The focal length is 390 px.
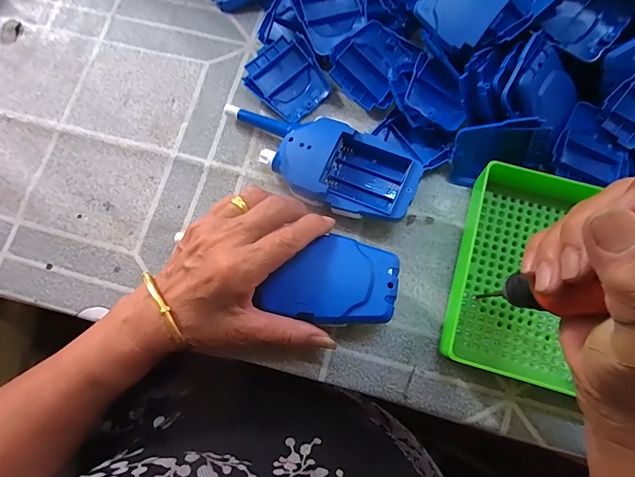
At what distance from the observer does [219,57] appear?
33.9 cm

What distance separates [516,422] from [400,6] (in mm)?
330

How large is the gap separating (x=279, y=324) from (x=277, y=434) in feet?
0.261

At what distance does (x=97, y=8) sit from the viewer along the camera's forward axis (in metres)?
0.350

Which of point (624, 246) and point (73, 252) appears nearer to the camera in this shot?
point (624, 246)

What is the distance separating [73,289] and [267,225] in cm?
17.1

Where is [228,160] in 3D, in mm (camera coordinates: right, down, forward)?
(-73, -64, 324)

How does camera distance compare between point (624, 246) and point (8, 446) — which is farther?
point (8, 446)

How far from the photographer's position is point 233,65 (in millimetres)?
338

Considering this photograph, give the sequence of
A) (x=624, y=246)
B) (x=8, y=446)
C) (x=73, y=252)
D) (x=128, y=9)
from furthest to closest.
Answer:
1. (x=128, y=9)
2. (x=73, y=252)
3. (x=8, y=446)
4. (x=624, y=246)

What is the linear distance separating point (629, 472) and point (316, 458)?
0.167 m

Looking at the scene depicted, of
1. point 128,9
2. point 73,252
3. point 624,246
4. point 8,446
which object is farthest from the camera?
point 128,9

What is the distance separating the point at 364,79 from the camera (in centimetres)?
31.4

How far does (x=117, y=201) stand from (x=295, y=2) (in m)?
0.215

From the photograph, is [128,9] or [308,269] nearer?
[308,269]

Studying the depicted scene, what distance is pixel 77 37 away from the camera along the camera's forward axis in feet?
1.129

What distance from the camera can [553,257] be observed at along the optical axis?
18.2 cm

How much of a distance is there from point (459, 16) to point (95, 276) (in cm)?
34.1

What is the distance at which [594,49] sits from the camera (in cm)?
28.7

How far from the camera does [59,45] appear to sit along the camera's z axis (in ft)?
1.125

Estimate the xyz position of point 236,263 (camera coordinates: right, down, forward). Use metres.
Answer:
(-0.050, 0.015, 0.239)

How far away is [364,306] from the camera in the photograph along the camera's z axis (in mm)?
258

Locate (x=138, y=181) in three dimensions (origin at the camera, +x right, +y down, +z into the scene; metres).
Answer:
(-0.146, -0.047, 0.320)
